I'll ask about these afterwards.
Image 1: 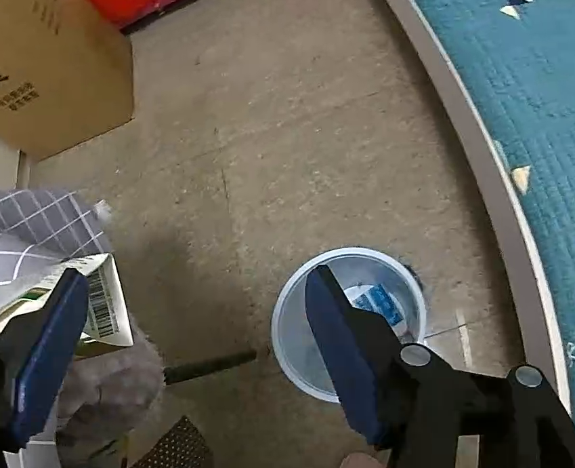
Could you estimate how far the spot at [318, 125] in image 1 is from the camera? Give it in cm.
103.4
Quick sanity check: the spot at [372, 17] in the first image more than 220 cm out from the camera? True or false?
false
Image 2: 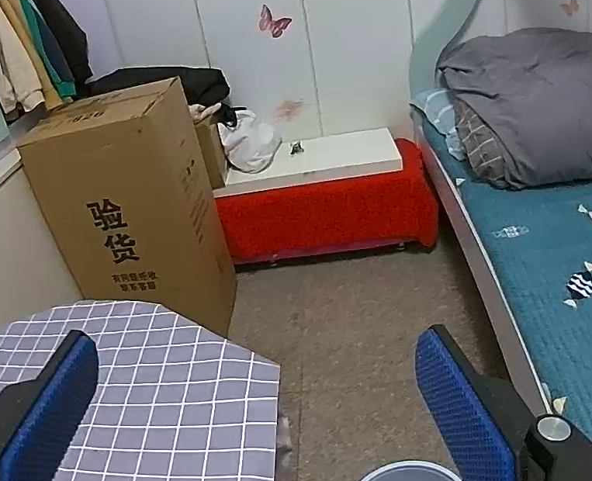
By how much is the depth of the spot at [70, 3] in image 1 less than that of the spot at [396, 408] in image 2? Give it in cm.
32.0
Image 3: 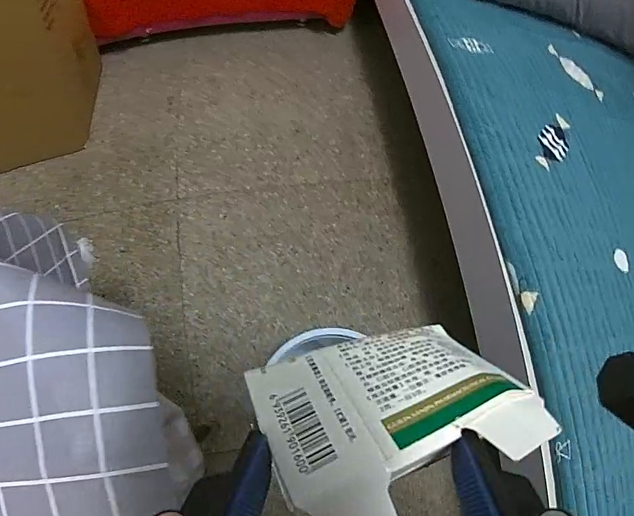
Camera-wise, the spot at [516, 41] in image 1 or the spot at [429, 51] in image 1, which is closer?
spot at [516, 41] in image 1
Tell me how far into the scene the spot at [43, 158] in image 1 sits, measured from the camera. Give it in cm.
127.3
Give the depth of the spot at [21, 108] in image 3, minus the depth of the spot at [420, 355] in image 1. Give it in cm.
73.3
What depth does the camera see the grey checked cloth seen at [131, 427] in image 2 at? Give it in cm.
50.7
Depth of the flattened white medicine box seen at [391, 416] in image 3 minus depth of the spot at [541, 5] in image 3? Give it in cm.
-68.2
